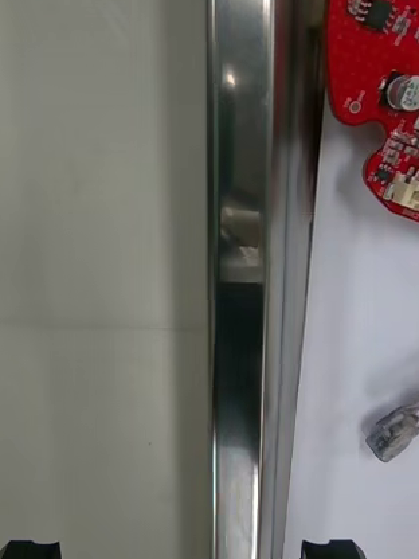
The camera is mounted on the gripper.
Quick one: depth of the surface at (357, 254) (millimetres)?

Roughly 127 millimetres.

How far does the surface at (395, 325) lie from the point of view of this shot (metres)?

It's roughly 0.133 metres from the lens.

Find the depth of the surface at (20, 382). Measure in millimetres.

140 millimetres or so.

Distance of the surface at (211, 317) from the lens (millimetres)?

Approximately 101 millimetres.

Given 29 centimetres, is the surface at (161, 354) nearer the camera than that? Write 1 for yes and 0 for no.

1

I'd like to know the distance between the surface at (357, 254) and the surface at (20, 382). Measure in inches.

Roughly 3.7 inches.

